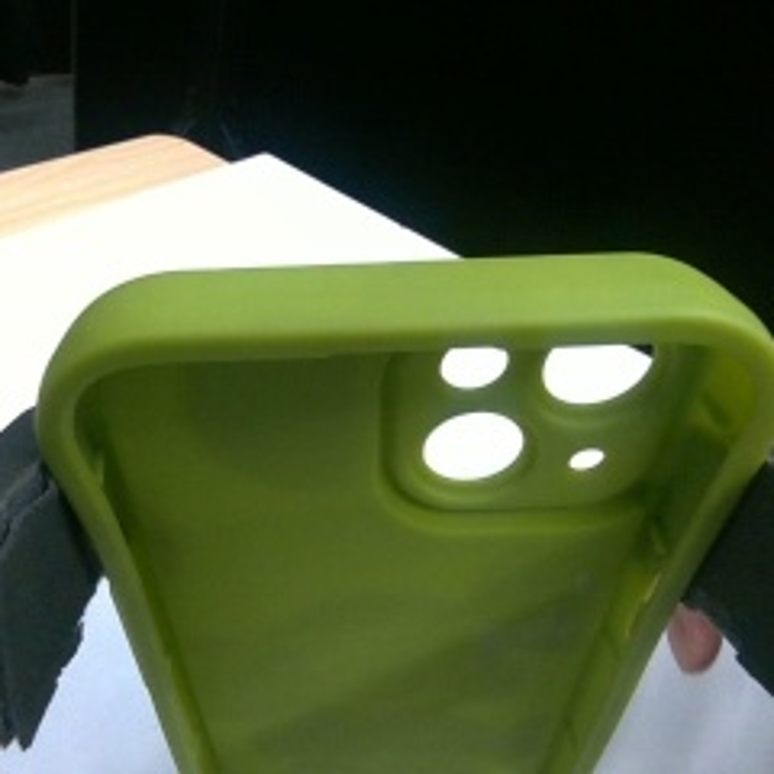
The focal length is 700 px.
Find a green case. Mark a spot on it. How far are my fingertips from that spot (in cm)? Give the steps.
Where the fingertips would meet: pixel (382, 434), depth ≈ 11.4 cm
Green case: pixel (395, 617), depth ≈ 9.8 cm
Ahead = object depth - fingertip depth = 9.8 - 11.4 = -1.6 cm
Right of the fingertips ≈ 0.1 cm
Down from the fingertips ≈ 2.5 cm
Distance = √(ahead² + right² + down²) = √((-1.6)² + 0.1² + 2.5²) = 3.0 cm
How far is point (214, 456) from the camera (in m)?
0.081
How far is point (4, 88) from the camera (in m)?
2.143
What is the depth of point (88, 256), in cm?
38.4
